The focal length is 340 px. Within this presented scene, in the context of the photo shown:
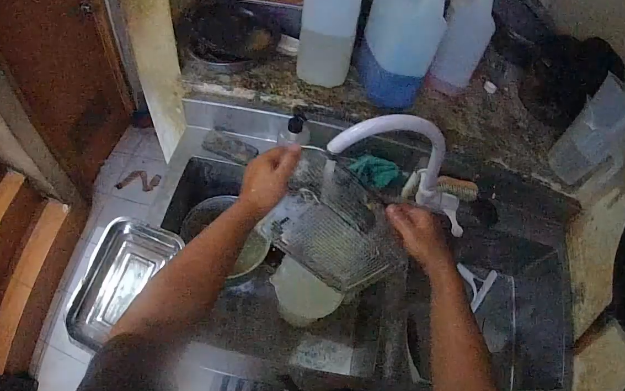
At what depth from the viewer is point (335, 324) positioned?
2.700 feet

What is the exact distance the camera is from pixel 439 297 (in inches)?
18.31

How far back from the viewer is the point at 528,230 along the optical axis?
87.0 centimetres

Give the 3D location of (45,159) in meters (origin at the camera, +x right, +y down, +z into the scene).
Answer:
(-1.166, -0.190, 1.150)

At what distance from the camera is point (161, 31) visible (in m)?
0.645

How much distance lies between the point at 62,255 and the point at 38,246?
0.183m

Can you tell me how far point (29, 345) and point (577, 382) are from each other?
7.212 ft

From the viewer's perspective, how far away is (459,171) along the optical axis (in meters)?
0.826

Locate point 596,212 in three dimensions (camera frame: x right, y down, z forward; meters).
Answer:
(0.833, 0.023, 0.728)

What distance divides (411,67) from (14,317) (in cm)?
177.5

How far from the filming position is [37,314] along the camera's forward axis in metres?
1.190

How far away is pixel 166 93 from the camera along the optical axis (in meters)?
0.789

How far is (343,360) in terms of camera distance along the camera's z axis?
797mm

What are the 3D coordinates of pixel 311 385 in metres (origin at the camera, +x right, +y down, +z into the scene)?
(0.004, 0.329, 0.526)

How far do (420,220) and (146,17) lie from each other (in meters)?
0.698

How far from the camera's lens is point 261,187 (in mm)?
489

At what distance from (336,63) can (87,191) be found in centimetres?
152.1
